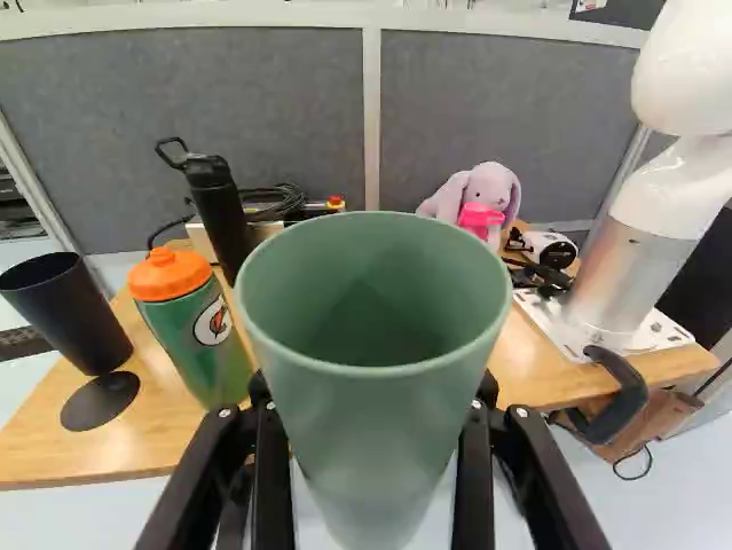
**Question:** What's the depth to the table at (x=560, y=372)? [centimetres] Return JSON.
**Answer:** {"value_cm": 40.2}

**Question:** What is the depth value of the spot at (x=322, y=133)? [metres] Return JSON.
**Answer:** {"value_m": 0.740}

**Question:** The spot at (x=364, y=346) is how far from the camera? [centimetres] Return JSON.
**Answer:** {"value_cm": 13.8}

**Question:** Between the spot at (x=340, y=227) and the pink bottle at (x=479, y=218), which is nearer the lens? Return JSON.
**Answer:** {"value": "spot at (x=340, y=227)"}

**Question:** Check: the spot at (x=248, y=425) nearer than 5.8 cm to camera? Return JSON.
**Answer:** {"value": false}

